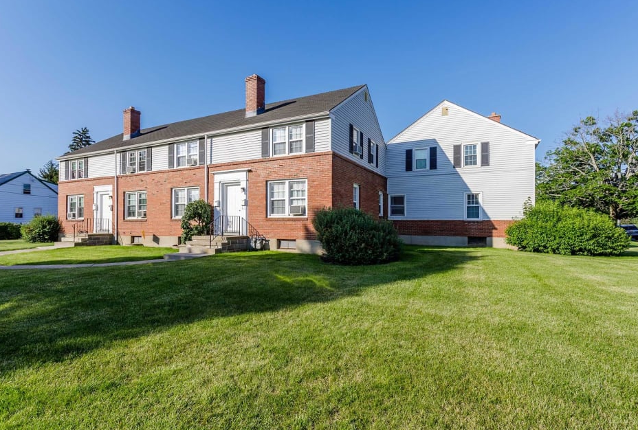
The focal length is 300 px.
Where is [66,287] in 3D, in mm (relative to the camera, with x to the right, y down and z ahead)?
(-4592, 1315, 5373)

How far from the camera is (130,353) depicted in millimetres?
2979

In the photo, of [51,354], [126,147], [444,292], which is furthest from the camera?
[126,147]

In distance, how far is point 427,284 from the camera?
5950 millimetres

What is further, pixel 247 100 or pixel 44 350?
pixel 247 100

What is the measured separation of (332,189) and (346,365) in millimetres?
9278

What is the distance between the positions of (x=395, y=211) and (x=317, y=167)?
8.09 metres

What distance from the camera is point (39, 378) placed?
2514 mm

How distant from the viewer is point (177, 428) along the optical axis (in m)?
1.97

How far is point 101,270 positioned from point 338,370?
6795 mm

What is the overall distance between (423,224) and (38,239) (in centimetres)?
2310

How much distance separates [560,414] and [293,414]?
1.92 metres

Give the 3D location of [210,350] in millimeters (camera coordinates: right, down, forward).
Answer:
(-1127, 1400, 3069)

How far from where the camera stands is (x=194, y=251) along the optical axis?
1136 cm

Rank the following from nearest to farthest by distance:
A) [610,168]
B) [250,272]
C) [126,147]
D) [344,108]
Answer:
[250,272]
[344,108]
[126,147]
[610,168]

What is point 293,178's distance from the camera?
1243cm

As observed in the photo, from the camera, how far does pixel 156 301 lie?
4675 millimetres

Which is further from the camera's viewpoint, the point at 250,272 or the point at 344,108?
the point at 344,108

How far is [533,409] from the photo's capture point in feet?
7.29

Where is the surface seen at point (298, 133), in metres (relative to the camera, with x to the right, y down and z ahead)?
(-0.86, -3.42, 12.56)

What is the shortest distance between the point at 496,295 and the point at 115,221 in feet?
62.2

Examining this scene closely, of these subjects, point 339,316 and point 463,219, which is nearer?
point 339,316

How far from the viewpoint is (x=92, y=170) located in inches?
718
